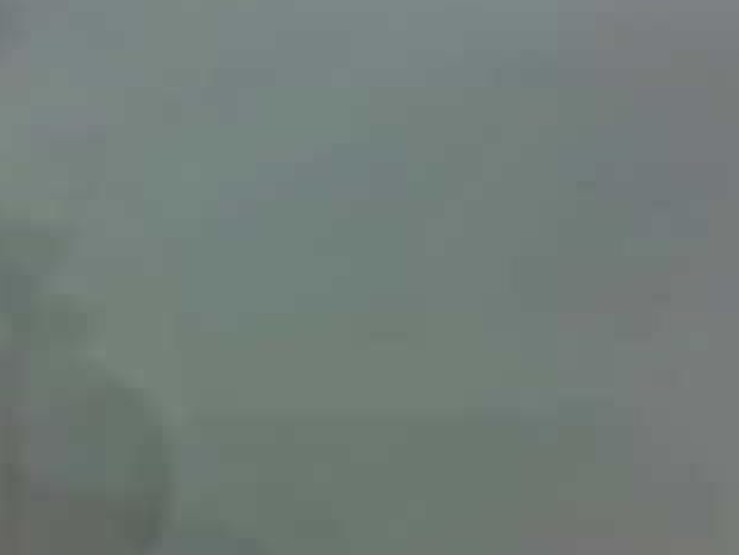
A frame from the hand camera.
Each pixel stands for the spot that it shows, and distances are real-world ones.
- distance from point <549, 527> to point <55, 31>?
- 0.206 meters
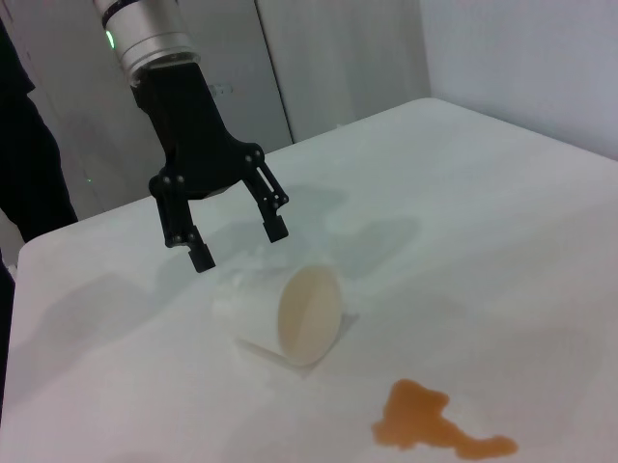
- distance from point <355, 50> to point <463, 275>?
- 0.736 meters
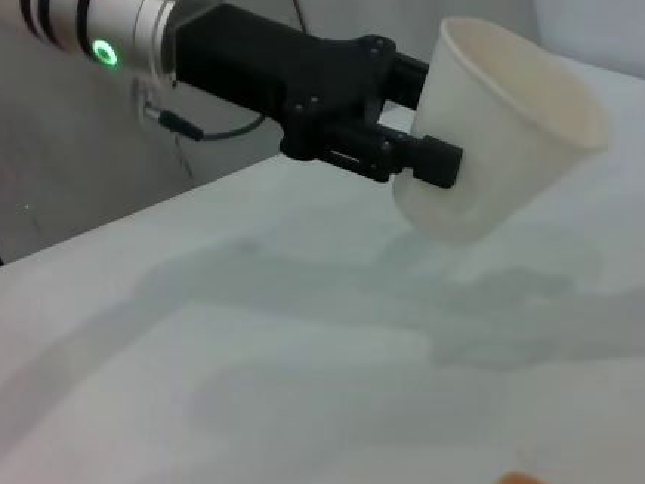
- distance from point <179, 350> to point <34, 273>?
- 0.221 meters
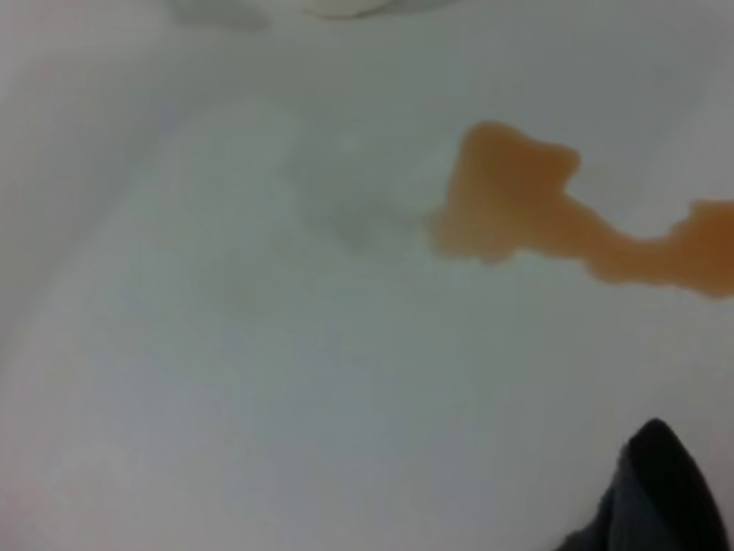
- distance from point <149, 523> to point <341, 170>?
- 0.127 meters
